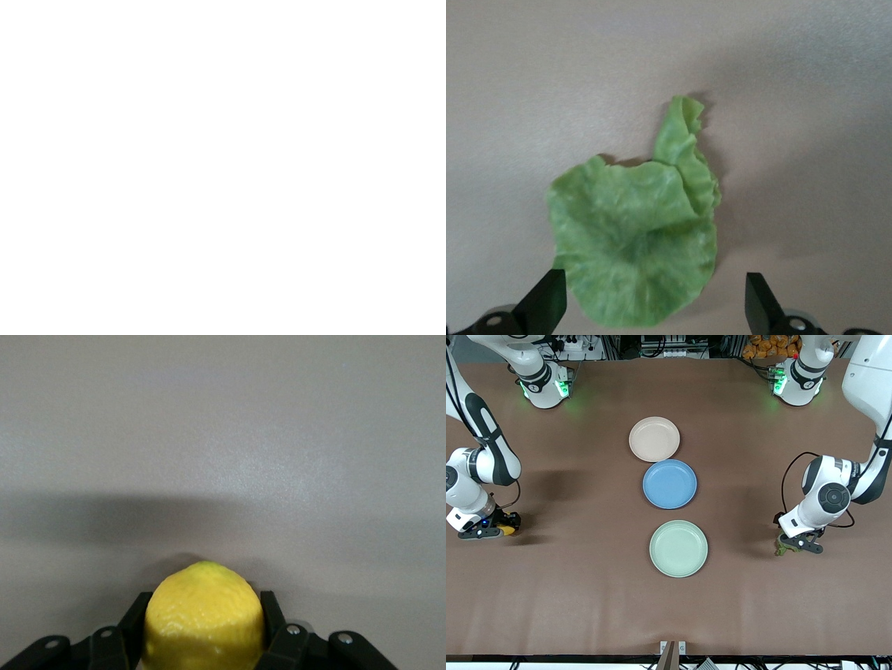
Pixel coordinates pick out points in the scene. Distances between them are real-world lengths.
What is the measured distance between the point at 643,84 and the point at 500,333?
0.131 meters

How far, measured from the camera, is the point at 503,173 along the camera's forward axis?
19.1 cm

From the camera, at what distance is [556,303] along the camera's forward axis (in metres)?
0.138

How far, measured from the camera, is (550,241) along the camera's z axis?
198 millimetres

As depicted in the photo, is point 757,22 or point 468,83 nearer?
point 757,22

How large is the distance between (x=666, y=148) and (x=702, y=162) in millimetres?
21

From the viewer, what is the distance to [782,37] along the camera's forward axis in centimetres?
16.0

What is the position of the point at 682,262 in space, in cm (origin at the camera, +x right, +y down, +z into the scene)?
(0.8, 5.6, 18.0)

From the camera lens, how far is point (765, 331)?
11.3cm

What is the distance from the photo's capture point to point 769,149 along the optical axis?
0.172m

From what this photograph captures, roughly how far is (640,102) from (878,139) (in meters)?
0.133

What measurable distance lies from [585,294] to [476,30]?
0.171 m

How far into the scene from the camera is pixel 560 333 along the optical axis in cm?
21.0

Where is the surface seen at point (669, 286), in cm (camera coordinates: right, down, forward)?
(0.0, 7.3, 18.5)

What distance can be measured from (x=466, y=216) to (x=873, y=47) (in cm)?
26.0

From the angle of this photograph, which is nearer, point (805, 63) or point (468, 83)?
point (805, 63)

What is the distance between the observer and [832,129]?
0.166 meters

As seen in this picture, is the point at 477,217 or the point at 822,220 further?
the point at 477,217

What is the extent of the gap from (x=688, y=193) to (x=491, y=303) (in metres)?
0.162

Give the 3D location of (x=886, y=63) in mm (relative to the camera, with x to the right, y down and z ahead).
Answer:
(114, -55, 157)

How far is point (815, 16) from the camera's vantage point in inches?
6.16
